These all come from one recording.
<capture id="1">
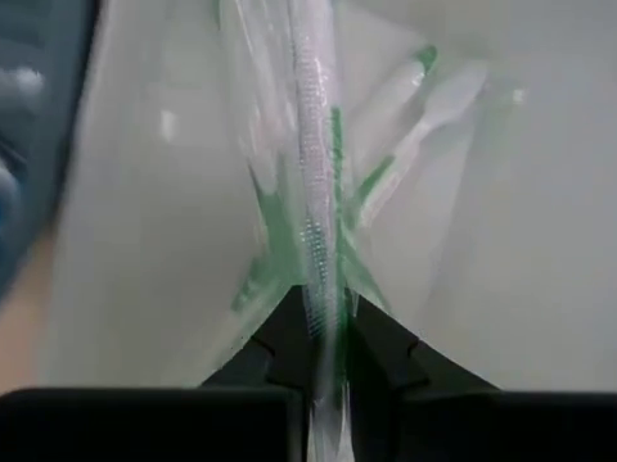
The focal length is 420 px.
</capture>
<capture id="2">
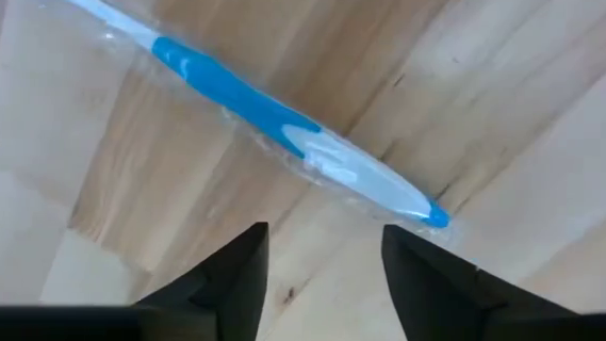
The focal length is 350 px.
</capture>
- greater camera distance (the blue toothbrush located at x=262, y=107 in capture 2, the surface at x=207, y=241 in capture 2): the surface at x=207, y=241 in capture 2
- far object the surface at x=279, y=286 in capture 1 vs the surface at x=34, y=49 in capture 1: the surface at x=279, y=286 in capture 1
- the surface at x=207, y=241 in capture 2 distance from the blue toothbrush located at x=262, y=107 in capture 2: 7 cm
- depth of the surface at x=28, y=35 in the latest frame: 12 cm
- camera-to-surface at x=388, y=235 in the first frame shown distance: 16 cm
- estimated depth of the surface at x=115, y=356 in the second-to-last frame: 14 cm
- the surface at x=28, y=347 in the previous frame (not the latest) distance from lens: 14 cm
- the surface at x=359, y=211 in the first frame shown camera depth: 16 cm
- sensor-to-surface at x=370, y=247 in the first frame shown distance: 16 cm
